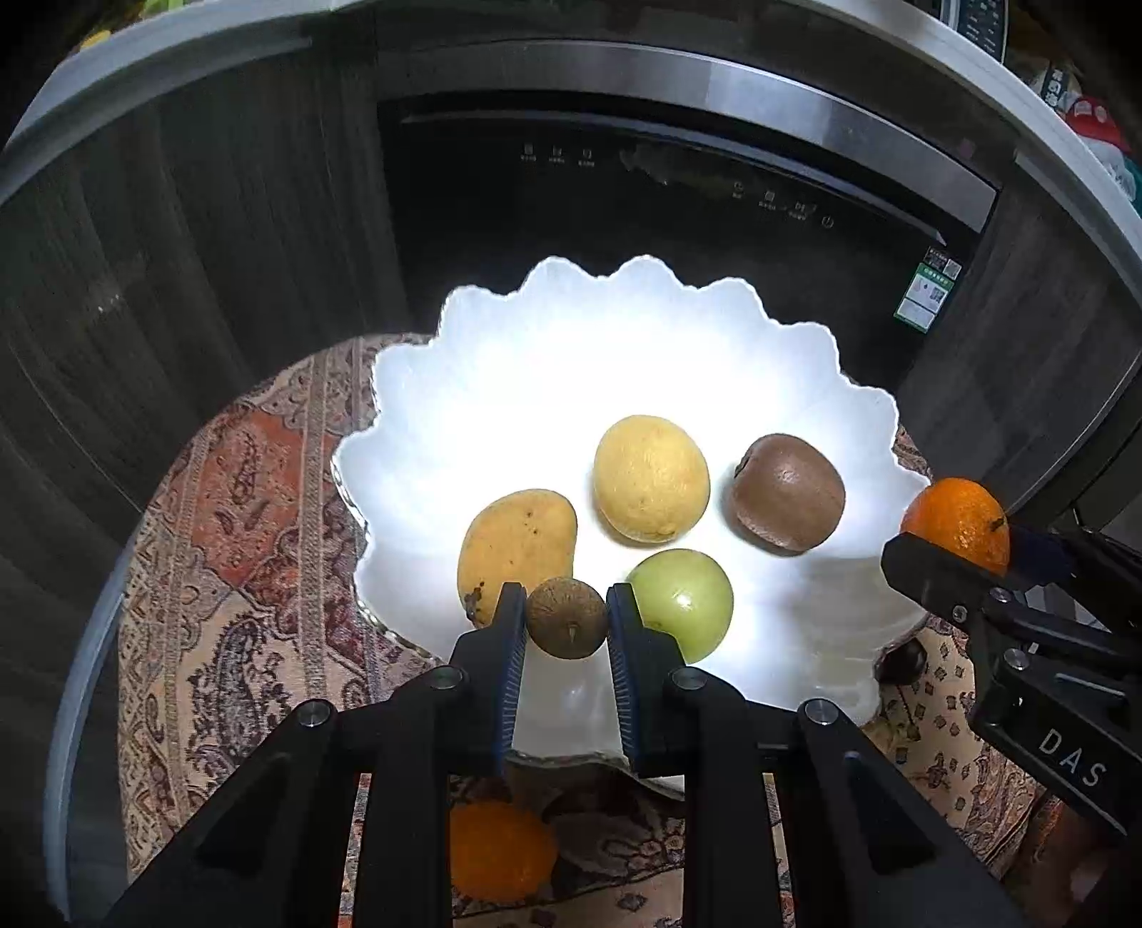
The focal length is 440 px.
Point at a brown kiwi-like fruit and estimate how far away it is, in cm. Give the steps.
Location: (564, 613)
Edge pixels: (566, 577), (566, 659)
Span in the image = 659 - 577 = 82 px
True span ≈ 2.2 cm
Depth = focal length * true span / span in the image = 440 * 2.2 / 82 = 11.8 cm
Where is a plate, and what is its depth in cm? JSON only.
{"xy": [505, 404], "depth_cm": 24.0}
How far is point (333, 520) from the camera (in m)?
0.22
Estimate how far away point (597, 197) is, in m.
0.34
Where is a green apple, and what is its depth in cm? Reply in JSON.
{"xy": [684, 594], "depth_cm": 15.6}
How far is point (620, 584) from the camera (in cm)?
11.7
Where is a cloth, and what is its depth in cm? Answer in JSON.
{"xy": [240, 623], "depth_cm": 18.0}
